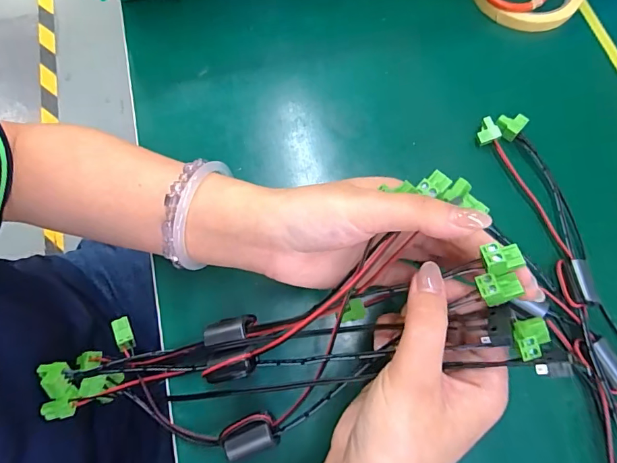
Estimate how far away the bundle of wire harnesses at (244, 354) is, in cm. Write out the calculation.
Opposite edges: (46, 398), (526, 260)
True span ≈ 29.0 cm
Span in the image = √((526 - 46)² + (398 - 260)²) = 499 px
Focal length ≈ 420 px
Depth = focal length · true span / span in the image = 420 · 29.0 / 499 = 24.4 cm
